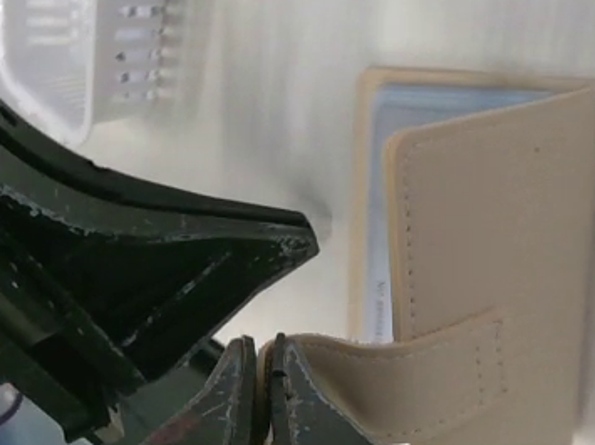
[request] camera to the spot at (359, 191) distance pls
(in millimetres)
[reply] The camera is 235 millimetres from the spot at (359, 191).
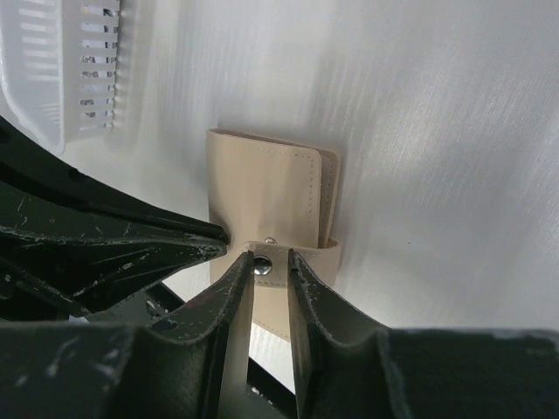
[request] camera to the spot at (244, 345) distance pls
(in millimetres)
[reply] The camera is 117 millimetres from the spot at (244, 345).
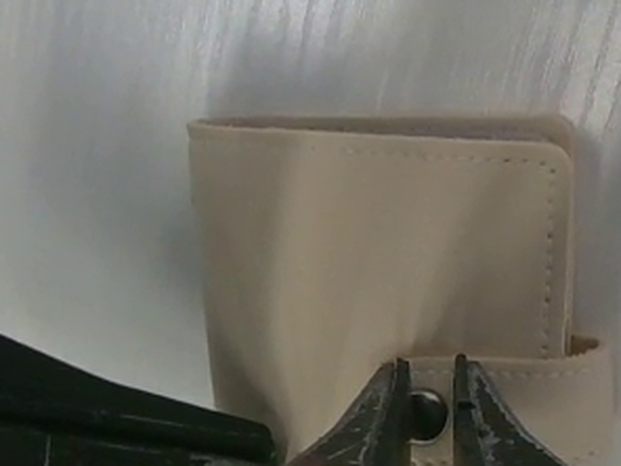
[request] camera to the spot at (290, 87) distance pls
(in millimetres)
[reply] The camera is 170 millimetres from the spot at (290, 87).
